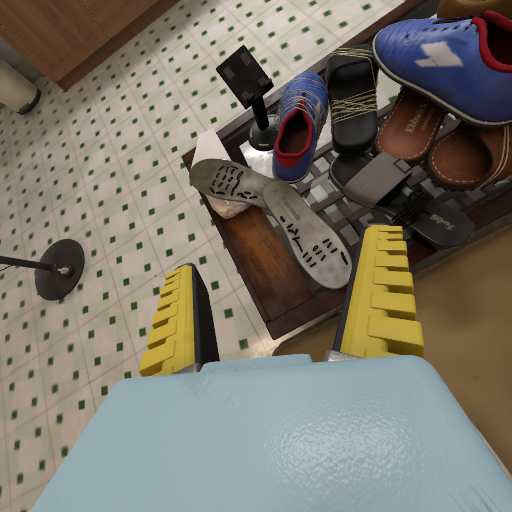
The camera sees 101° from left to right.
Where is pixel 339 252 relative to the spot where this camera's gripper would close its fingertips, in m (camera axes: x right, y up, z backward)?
(0.122, 0.011, -0.198)

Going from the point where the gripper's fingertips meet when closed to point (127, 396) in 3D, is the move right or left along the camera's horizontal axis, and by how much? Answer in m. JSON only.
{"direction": "left", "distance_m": 0.046}

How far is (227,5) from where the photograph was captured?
4.086ft

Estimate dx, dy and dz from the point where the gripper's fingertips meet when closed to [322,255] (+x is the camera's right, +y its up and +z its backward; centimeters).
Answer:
(9.7, 0.6, -20.3)

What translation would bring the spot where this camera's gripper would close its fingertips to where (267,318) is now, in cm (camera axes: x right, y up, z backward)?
(0.6, -9.9, -20.7)

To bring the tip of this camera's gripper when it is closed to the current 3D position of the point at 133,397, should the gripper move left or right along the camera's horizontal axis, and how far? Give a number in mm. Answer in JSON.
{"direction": "left", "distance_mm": 44}

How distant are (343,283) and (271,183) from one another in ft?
0.700

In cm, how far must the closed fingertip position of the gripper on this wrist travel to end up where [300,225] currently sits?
23.9

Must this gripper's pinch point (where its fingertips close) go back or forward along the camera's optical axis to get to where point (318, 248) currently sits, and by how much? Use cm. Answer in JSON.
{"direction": "forward", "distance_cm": 20.8}

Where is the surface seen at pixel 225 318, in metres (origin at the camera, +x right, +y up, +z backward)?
(-0.117, -0.240, -0.799)

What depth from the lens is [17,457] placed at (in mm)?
896

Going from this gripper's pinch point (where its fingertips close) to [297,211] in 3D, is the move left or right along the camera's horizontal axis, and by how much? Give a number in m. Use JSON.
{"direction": "right", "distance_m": 0.060}

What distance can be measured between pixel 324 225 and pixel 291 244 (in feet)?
0.210

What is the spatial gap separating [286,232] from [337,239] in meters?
0.085

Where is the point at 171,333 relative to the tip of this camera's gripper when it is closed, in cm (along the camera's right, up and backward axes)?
(-4.7, -2.7, 5.5)

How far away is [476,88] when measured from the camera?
0.813ft

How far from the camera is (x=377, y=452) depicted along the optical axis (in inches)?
1.25

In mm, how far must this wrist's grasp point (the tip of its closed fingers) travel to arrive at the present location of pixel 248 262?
241

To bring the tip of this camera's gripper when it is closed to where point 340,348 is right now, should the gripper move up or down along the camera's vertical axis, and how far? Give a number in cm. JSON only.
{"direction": "down", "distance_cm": 2.2}

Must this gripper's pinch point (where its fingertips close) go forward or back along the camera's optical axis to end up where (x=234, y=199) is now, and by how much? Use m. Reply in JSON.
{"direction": "forward", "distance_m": 0.241}
